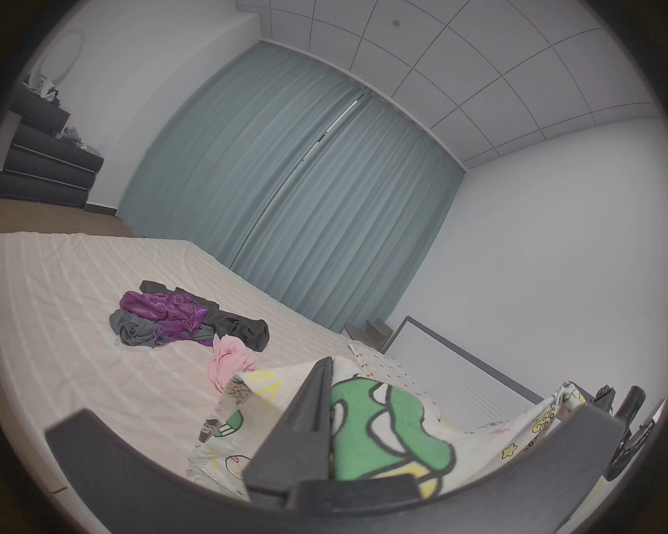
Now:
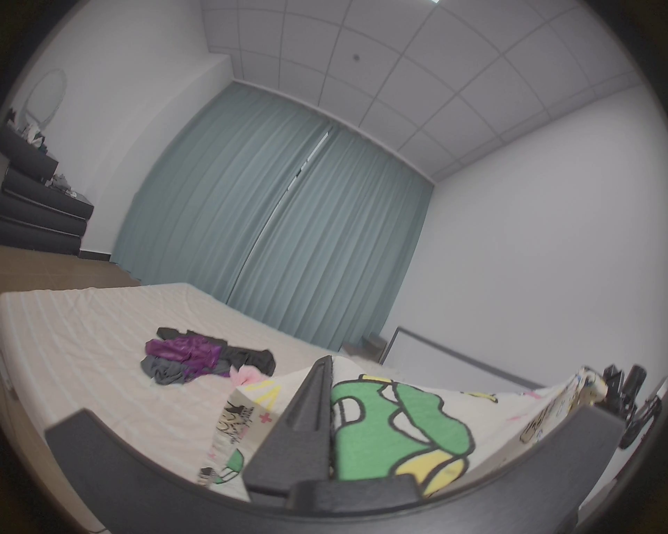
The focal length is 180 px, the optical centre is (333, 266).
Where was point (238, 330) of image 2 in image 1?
[235, 295]
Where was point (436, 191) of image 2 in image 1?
[466, 178]
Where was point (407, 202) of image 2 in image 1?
[434, 184]
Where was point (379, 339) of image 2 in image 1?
[385, 327]
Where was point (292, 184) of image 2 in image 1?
[312, 149]
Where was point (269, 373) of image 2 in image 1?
[259, 348]
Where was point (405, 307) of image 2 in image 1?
[418, 295]
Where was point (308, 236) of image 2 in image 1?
[325, 205]
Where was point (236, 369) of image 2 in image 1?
[219, 338]
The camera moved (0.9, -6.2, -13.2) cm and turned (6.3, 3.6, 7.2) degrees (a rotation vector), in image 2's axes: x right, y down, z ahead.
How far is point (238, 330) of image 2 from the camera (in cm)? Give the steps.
Same point in image 1: (235, 295)
Lens distortion: too large to triangulate
Depth by eye ≈ 105.0 cm
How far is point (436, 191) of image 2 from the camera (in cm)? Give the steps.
Same point in image 1: (466, 178)
Lens distortion: too large to triangulate
Depth by eye ≈ 218.0 cm
